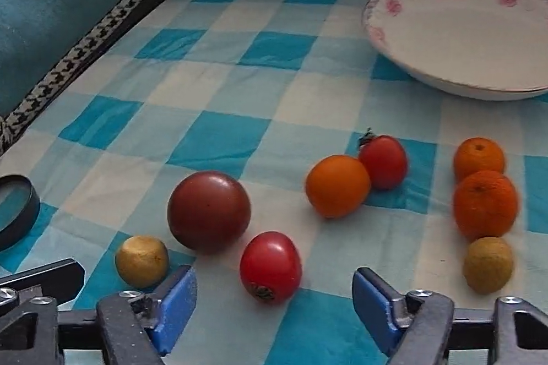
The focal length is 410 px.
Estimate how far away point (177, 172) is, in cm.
26.0
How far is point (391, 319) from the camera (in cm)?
9.0
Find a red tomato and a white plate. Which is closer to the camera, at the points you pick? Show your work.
Red tomato: pixel (270, 266), depth ≈ 17.9 cm
White plate: pixel (475, 36), depth ≈ 29.6 cm
Depths: 17.9 < 29.6
Closer to the camera: red tomato
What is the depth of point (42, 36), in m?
0.309
